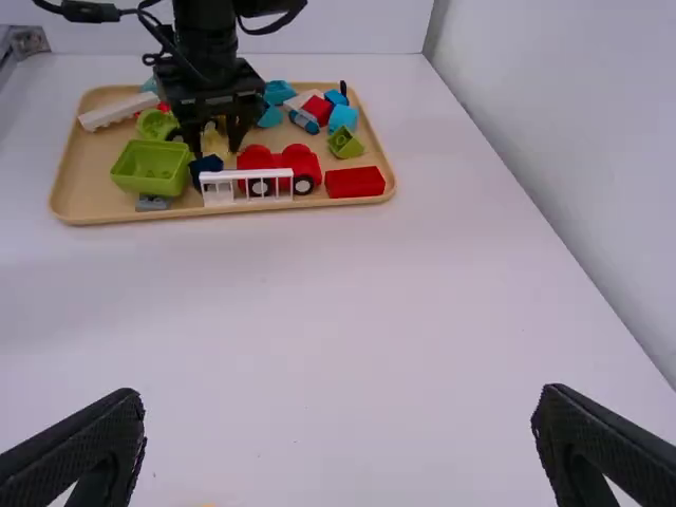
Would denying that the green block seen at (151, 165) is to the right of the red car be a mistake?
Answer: No
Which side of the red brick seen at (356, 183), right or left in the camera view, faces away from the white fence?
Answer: Right
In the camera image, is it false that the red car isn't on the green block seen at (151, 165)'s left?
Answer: No
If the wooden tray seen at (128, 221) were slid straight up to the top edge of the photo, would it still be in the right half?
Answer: No
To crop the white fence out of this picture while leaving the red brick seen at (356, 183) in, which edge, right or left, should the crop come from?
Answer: Left
